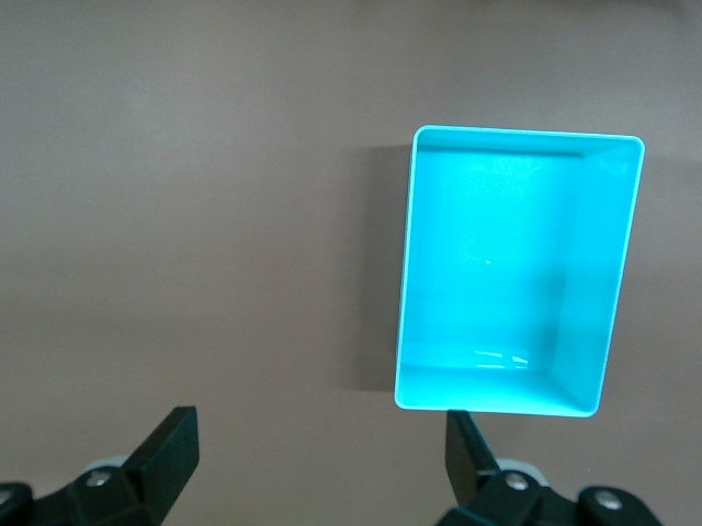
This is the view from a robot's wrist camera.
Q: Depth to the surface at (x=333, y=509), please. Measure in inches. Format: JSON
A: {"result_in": 25.2}
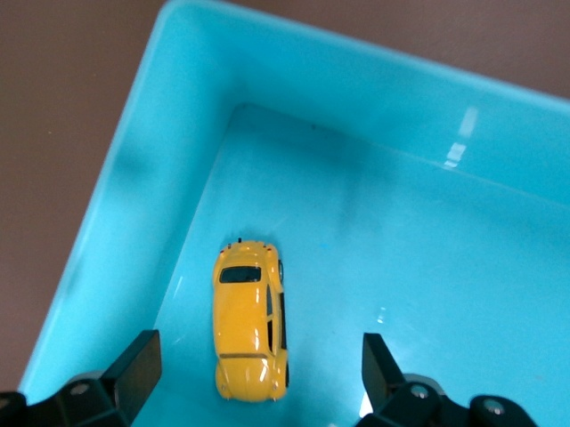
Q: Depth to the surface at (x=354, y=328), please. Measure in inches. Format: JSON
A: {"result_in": 9.3}
